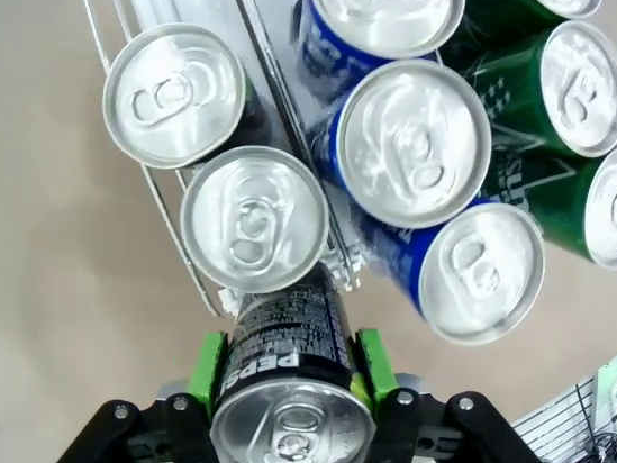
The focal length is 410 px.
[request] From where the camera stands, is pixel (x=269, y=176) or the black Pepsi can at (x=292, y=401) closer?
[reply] the black Pepsi can at (x=292, y=401)
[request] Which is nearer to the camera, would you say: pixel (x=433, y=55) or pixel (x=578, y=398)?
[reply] pixel (x=433, y=55)
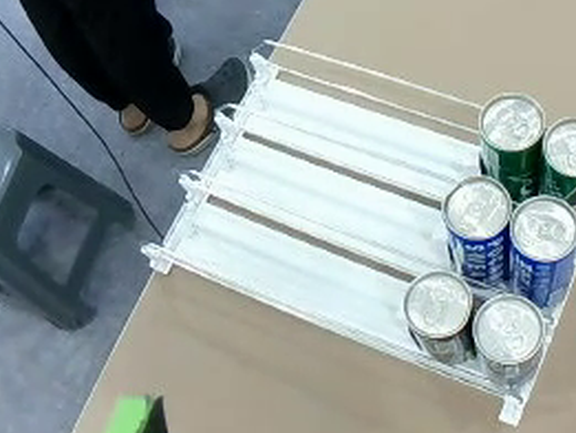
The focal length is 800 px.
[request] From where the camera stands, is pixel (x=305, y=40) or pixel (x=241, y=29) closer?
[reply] pixel (x=305, y=40)
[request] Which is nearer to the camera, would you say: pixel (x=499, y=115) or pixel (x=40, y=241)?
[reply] pixel (x=499, y=115)
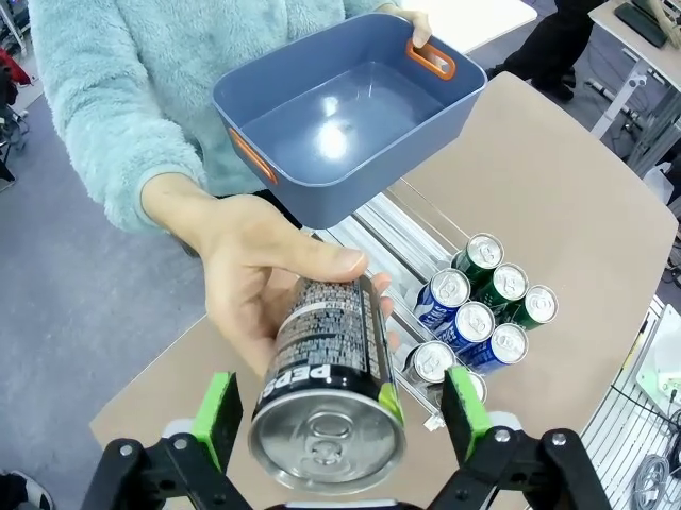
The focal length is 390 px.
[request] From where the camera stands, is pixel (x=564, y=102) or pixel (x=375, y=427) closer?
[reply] pixel (x=375, y=427)
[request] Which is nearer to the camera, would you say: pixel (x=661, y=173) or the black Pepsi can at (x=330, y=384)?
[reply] the black Pepsi can at (x=330, y=384)
